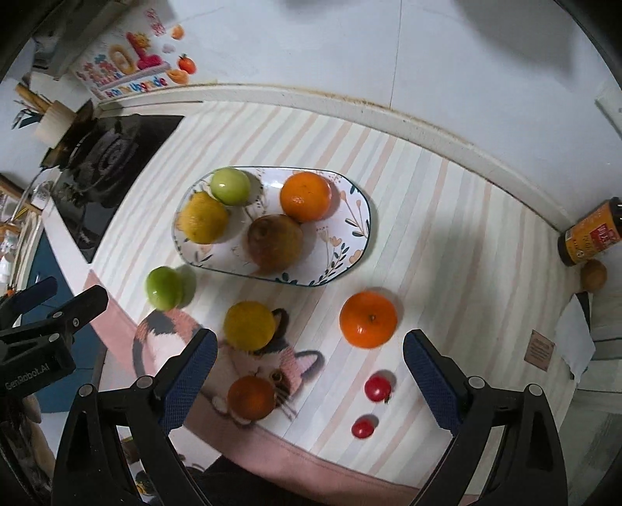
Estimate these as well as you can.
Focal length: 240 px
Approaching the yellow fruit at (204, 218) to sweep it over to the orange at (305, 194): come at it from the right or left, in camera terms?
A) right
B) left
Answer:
B
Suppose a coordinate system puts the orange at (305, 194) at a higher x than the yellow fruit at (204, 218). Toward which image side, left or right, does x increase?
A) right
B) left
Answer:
A
